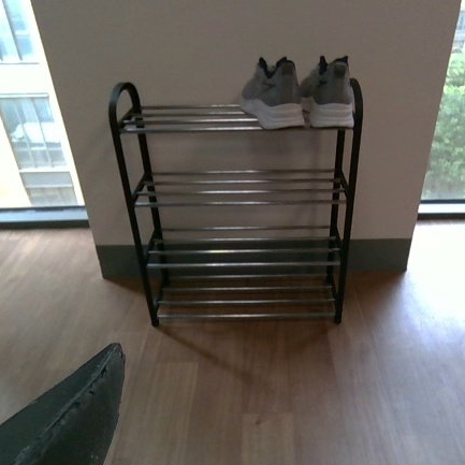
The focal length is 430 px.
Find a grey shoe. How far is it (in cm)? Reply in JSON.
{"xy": [271, 96], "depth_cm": 82.8}
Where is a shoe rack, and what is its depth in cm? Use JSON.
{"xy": [237, 271], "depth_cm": 121.2}
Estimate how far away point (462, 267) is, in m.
1.311
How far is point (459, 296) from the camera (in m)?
1.186
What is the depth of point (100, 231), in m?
1.204
